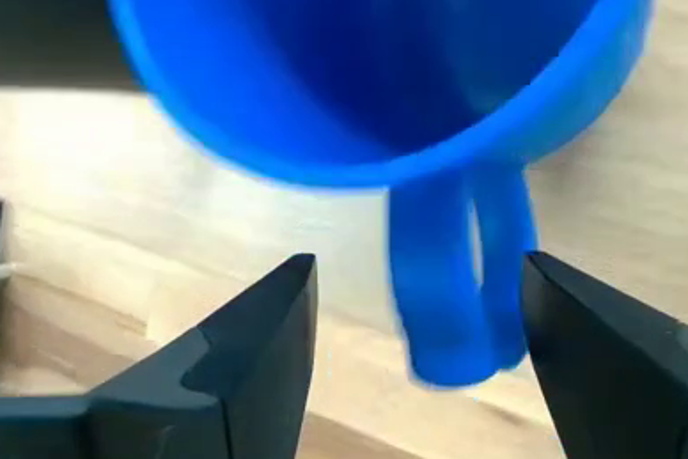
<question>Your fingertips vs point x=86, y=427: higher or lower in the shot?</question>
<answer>In the shot, the fingertips appear higher than point x=86, y=427.</answer>
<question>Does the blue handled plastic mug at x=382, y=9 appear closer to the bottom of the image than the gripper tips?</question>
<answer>No.</answer>
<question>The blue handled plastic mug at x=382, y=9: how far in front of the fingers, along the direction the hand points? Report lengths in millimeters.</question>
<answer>Roughly 76 mm ahead of the tips.</answer>
